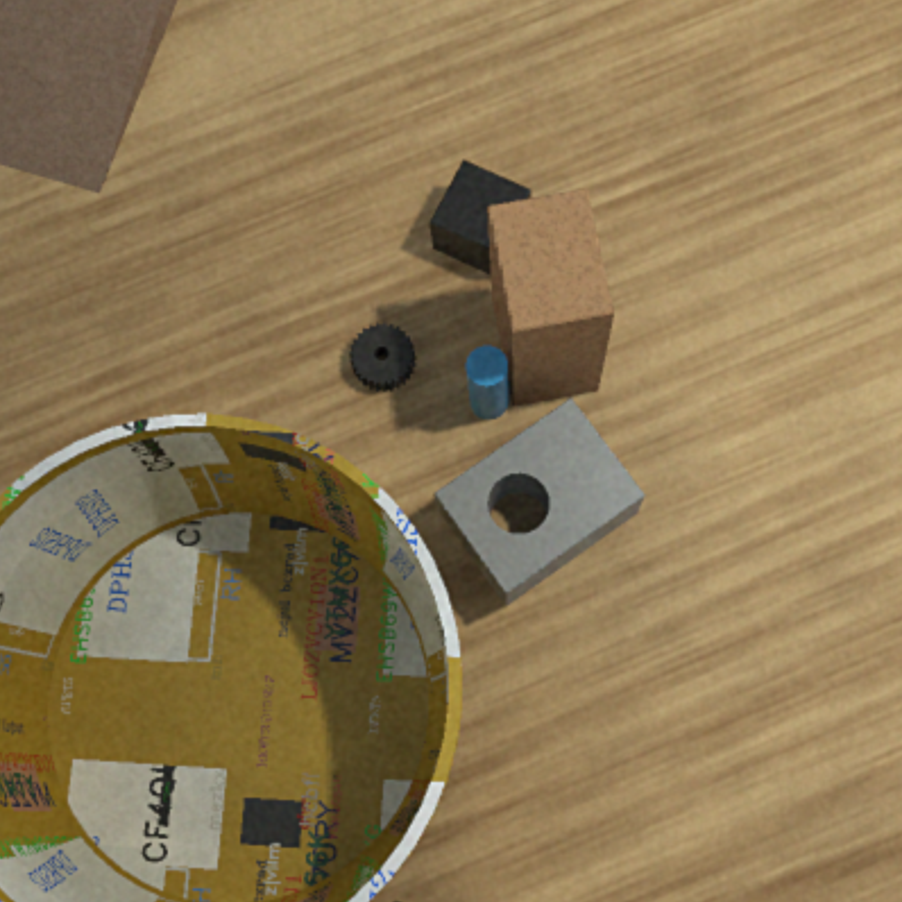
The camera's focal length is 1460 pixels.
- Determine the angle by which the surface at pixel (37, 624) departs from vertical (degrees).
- About 11°.
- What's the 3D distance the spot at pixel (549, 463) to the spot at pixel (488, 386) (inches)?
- About 1.5in.
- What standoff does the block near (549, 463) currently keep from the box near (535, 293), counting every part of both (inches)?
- About 0.4in.
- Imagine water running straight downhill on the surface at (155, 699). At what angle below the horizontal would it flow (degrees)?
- About 0°.
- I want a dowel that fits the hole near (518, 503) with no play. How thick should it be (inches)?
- About 1.0in.
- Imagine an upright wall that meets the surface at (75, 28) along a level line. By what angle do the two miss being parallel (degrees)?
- About 80°.
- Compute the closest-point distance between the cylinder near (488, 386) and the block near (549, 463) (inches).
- About 0.7in.
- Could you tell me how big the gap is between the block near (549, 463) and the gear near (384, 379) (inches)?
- About 2.1in.
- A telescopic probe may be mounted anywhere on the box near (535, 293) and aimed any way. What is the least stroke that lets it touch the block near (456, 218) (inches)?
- About 0.3in.
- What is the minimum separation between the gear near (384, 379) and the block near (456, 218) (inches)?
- About 1.6in.
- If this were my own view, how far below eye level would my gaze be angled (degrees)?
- About 77°.
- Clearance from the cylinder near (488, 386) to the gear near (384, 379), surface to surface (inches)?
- About 1.1in.
